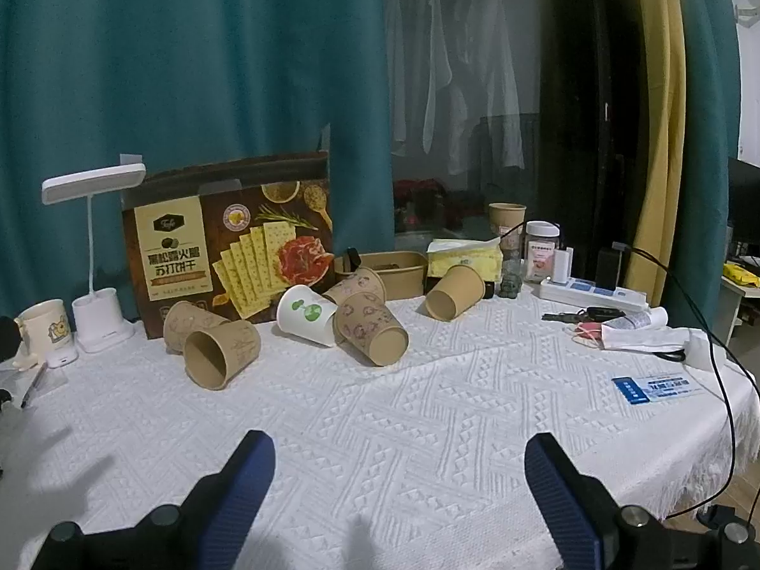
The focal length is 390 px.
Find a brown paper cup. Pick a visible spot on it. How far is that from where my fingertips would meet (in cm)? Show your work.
Where the fingertips would meet: at (399, 437), depth: about 12.9 cm
Brown paper cup: at (365, 321), depth: about 46.4 cm
Ahead = object depth - fingertip depth = 46.4 - 12.9 = 33.5 cm
Right of the fingertips: about -3.9 cm
Down from the fingertips: about -4.7 cm
Total distance = sqrt(ahead^2 + right^2 + down^2) = sqrt(33.5^2 + (-3.9)^2 + (-4.7)^2) = 34.1 cm
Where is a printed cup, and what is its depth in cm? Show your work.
Location: (304, 312)
Edge pixels: (302, 337), (317, 293)
Apparent span = sqrt((317 - 302)^2 + (337 - 293)^2) = 46 px
True span: about 6.2 cm
Distance from the camera = focal length * true span / apparent span = 390 * 6.2 / 46 = 52.6 cm
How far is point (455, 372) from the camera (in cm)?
45.4
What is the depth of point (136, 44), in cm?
41.5
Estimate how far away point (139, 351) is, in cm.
51.0
